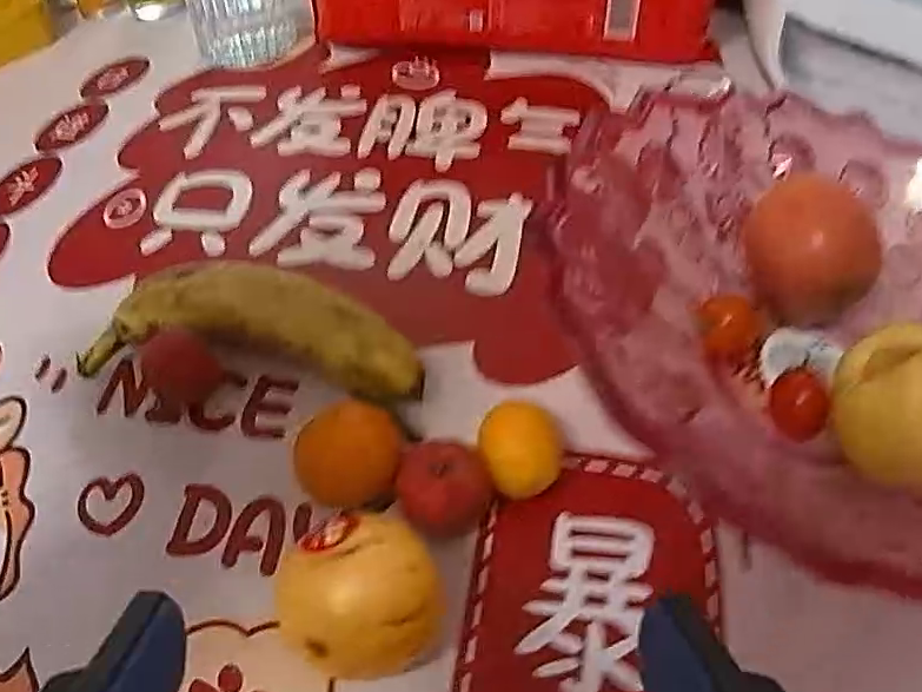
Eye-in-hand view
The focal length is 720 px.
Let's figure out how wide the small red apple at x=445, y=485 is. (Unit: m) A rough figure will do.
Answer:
Roughly 0.03 metres
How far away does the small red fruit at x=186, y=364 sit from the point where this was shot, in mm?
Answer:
Roughly 285 millimetres
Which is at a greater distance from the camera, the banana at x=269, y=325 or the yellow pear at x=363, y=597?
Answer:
The banana
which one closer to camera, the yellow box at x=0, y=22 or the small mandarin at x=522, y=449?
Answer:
The small mandarin
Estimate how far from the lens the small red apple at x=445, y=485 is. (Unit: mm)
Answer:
Roughly 247 millimetres
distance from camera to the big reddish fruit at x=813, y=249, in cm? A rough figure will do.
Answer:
Roughly 27 centimetres
